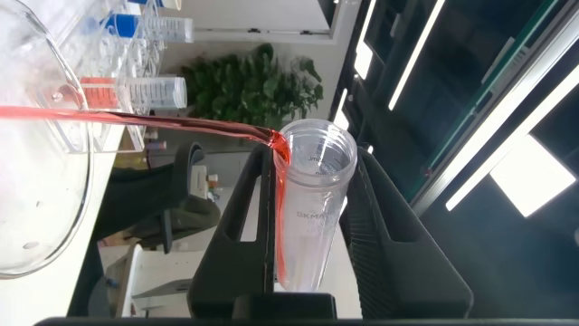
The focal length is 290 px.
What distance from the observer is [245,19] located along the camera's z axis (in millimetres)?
2789

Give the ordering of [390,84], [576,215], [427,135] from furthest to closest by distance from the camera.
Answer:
1. [390,84]
2. [427,135]
3. [576,215]

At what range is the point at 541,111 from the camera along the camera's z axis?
7.182 ft

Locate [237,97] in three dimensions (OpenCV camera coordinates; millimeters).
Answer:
(-476, -657, 2808)

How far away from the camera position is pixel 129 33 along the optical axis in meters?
0.375

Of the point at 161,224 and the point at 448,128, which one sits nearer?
the point at 161,224

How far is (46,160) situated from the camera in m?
0.263

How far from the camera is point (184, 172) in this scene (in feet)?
1.783

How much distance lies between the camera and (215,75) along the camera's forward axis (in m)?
2.698

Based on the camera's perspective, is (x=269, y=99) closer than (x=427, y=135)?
Yes

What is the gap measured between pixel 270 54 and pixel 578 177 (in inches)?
103.45

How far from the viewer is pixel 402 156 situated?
4047 mm

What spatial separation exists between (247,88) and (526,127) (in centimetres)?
237.3

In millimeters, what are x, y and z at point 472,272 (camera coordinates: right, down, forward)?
(2065, 1179, 3241)

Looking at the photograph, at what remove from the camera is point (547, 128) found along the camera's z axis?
233.4 centimetres

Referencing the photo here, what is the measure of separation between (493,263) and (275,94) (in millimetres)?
2845

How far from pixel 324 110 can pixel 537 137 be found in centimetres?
207.7
